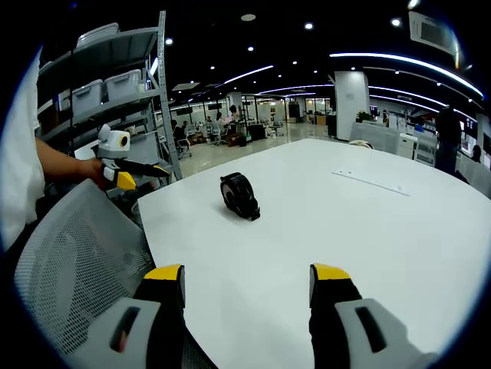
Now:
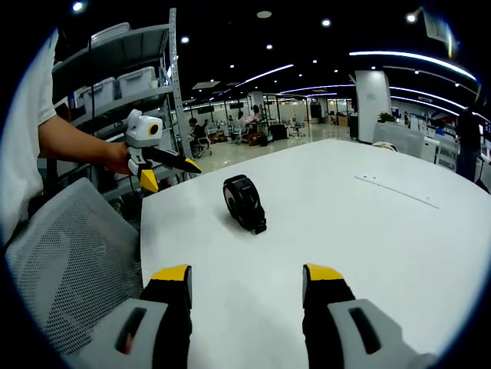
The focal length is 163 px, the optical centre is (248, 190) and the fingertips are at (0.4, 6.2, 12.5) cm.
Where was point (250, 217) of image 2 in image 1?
[246, 207]
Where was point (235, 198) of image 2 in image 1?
[234, 192]
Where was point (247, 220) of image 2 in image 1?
[244, 209]
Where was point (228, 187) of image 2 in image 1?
[226, 183]
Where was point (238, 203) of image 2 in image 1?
[237, 196]
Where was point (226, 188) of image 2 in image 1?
[225, 184]
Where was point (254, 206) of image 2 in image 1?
[249, 198]
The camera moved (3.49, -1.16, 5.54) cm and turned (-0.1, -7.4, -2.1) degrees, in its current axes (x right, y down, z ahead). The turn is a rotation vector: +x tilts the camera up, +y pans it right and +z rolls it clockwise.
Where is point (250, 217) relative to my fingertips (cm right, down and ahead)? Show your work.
Match in image 1: (246, 207)
Lens distortion: small
Without the rotation = (246, 207) rotated by (0.1, 7.4, 2.1) degrees = (267, 207)
Disparity in x = 267 - 250 = 17 px
Pixels from centre = 267 - 248 = 19 px
Depth = (focal length · move right - pixels from centre · move ahead) / disparity = (163 · 3.49 - 19 · 5.54) / 17 = (568.87 - 105.26) / 17 = 463.61 / 17 = 27.3 cm
Right of the camera = (x - centre x) · depth / focal length = (250 - 248) · 27.3 / 163 = 0.3 cm
Down from the camera = (y - centre y) · depth / focal length = (217 - 190) · 27.3 / 163 = 4.5 cm
Offset = (right, down, depth) - fingertips = (0.3, 4.5, 27.3) - (0.4, 6.2, 12.5) = (-0.1, -1.7, 14.8) cm
Between the fingers? no
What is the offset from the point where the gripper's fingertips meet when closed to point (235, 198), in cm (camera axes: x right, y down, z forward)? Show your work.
Match in image 1: (234, 192)
Lens distortion: small
Without the rotation = (234, 192) rotated by (0.1, 7.4, 2.1) degrees = (255, 192)
Disparity in x = 255 - 235 = 20 px
Pixels from centre = 255 - 248 = 7 px
Depth = (focal length · move right - pixels from centre · move ahead) / disparity = (163 · 3.49 - 7 · 5.54) / 20 = (568.87 - 38.78) / 20 = 530.09 / 20 = 26.5 cm
Right of the camera = (x - centre x) · depth / focal length = (235 - 248) · 26.5 / 163 = -2.1 cm
Down from the camera = (y - centre y) · depth / focal length = (198 - 190) · 26.5 / 163 = 1.3 cm
Offset = (right, down, depth) - fingertips = (-2.1, 1.3, 26.5) - (0.4, 6.2, 12.5) = (-2.5, -4.9, 14.0) cm
Between the fingers? no
